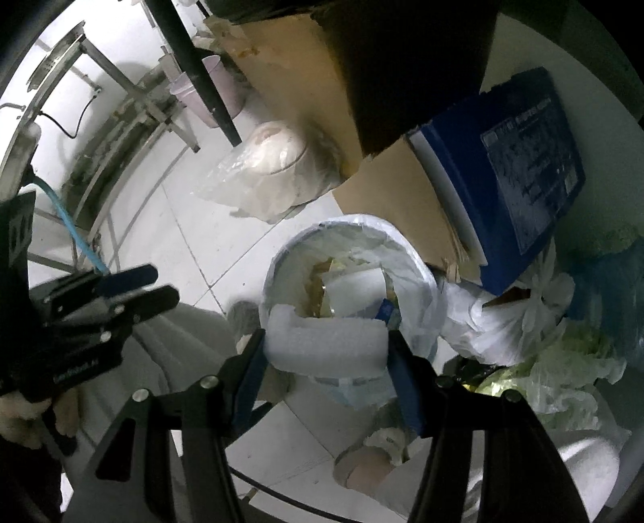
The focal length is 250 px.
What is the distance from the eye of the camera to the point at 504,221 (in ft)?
0.592

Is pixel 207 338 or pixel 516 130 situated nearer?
pixel 516 130

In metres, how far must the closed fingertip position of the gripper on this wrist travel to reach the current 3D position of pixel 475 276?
0.184

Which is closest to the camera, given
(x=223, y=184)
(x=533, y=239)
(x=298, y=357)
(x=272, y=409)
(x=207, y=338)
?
(x=298, y=357)

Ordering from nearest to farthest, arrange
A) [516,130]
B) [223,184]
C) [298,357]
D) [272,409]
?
[298,357] < [516,130] < [223,184] < [272,409]

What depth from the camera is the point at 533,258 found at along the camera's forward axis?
19.8 centimetres

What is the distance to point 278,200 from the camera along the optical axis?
0.574m

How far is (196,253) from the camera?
2.351ft

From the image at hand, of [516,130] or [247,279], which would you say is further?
[247,279]

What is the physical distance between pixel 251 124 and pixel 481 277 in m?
0.916

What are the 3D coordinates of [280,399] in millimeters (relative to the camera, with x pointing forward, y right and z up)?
(547, -113, -325)

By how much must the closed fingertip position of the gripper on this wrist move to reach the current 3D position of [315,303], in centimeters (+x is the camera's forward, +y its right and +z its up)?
(32.4, -2.0, -2.8)

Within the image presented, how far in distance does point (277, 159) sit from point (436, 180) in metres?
0.391

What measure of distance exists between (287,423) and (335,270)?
0.431m

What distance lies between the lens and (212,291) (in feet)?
2.213

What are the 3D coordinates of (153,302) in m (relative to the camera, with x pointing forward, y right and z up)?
(0.132, -0.113, -0.022)

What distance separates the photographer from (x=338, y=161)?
57.9 cm

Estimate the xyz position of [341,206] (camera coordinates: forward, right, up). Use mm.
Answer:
(537, 34, 140)

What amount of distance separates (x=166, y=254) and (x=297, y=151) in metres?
0.611

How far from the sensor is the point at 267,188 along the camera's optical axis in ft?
1.740

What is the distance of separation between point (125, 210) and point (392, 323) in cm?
126.1

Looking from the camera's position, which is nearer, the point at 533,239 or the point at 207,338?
the point at 533,239

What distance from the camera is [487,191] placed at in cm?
17.1

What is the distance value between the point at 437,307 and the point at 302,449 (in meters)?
0.539

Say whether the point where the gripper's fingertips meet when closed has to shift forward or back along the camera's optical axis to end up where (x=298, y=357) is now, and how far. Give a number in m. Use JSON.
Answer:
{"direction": "back", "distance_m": 0.027}

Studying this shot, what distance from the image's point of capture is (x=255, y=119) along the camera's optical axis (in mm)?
794

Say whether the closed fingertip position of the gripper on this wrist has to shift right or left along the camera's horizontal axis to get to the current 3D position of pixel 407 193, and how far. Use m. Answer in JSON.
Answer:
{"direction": "right", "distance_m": 0.080}
